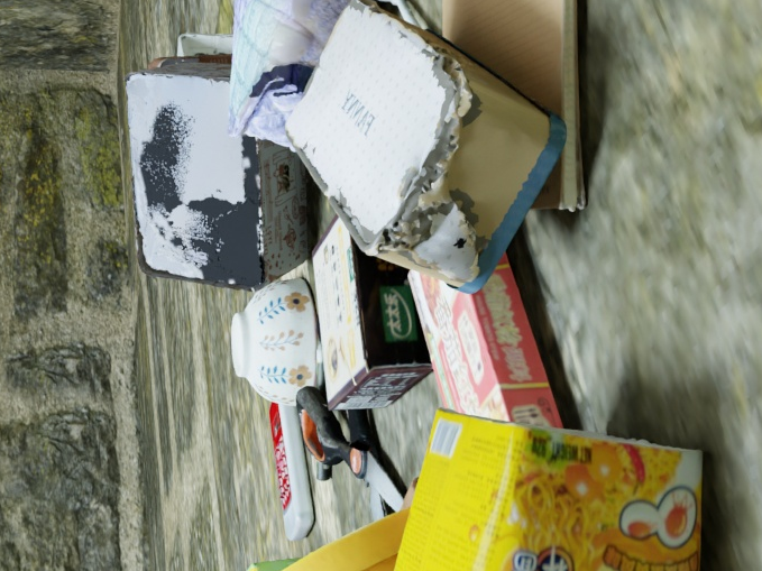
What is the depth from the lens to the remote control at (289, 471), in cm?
93.9
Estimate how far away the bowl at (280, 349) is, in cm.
90.6
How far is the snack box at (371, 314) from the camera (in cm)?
63.7
